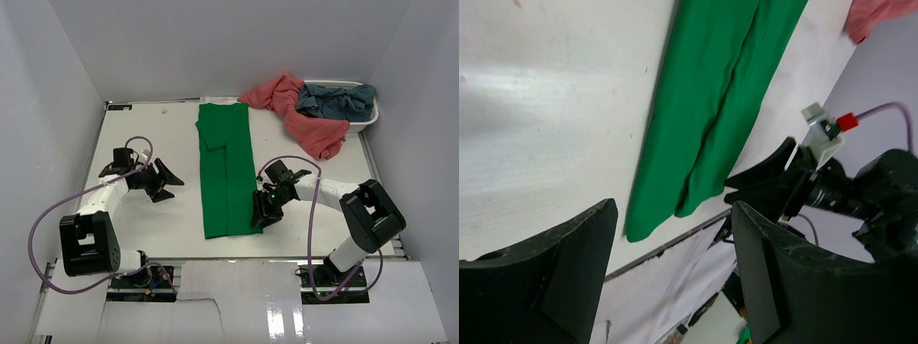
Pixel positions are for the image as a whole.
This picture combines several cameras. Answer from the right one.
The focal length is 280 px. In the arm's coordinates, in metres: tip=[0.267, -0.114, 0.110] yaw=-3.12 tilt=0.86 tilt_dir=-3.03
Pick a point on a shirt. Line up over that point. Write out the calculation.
Shirt: pixel (710, 107)
Where the gripper would land: (572, 134)
Error right in the image ≈ 0.147 m
Error up in the image ≈ -0.049 m, after correcting for the viewing angle (in raw pixels, the point is above the landing spot)
Image right, in the arm's axes = (cos(yaw), sin(yaw)) = (cos(-3.12), sin(-3.12)) = (-1.000, -0.022)
Image up, in the arm's axes = (-sin(yaw), cos(yaw)) = (0.022, -1.000)
Move = error right · image right + error up · image up = 0.147 · (-1.000, -0.022) + (-0.049) · (0.022, -1.000) = (-0.148, 0.046) m
New position = tip + move = (0.267, -0.114) + (-0.148, 0.046) = (0.119, -0.068) m
Length of the move = √((-0.148)² + 0.046²) = 0.155 m
Lined up to begin with (within 0.02 m)? 0.155 ≥ 0.02, so no
